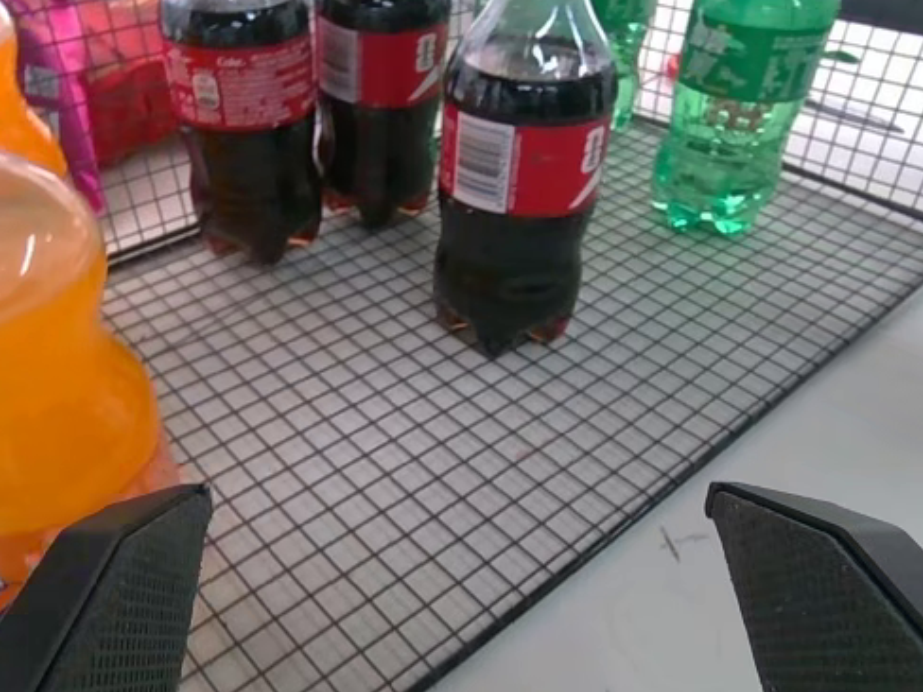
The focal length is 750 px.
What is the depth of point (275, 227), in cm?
34.0
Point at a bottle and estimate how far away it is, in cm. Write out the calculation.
Position in the image: (755, 31)
Edges: (678, 78), (795, 117)
Size in the image = sqrt((795 - 678)^2 + (117 - 78)^2) = 123 px
True size ≈ 5.6 cm
Distance from the camera = focal length * true size / size in the image = 750 * 5.6 / 123 = 34.1 cm
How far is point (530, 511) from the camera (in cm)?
25.3
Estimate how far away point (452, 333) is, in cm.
32.5
